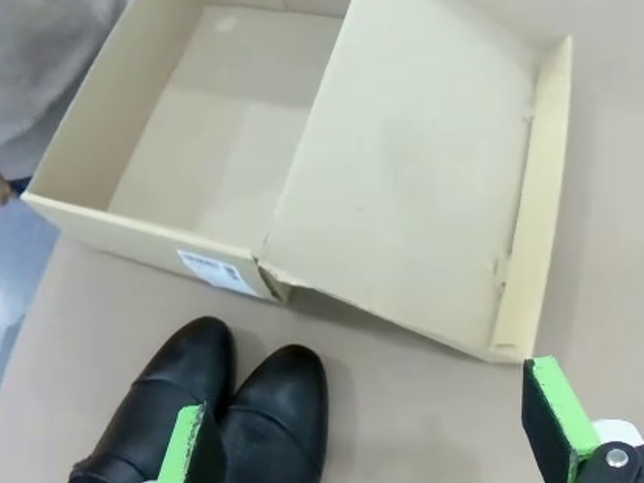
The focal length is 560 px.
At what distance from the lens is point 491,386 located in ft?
1.40

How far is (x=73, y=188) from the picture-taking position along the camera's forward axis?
489mm

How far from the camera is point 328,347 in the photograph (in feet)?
1.50

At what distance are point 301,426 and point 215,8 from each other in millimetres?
496

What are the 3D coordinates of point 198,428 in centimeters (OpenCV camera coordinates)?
(-2.6, 4.0, 11.4)

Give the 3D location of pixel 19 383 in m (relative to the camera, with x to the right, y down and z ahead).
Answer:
(-0.292, 0.135, 0.473)

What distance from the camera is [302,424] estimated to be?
0.41 m

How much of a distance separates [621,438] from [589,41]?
60.3 centimetres

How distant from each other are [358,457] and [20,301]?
139.0 cm

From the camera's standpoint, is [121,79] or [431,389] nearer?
[431,389]

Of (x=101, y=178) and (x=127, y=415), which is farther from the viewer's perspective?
(x=101, y=178)

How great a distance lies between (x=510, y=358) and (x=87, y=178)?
414 mm

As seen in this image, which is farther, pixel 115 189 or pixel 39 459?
pixel 115 189

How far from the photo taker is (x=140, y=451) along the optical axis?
1.237 feet

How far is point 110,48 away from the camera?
19.49 inches

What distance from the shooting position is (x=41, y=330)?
0.49 meters

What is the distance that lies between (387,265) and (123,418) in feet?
0.78

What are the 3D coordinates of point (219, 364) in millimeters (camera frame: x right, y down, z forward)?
(-84, 100, 443)

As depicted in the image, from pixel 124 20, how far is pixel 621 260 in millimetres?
520

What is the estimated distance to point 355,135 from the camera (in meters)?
0.42

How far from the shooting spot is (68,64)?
23.42 inches
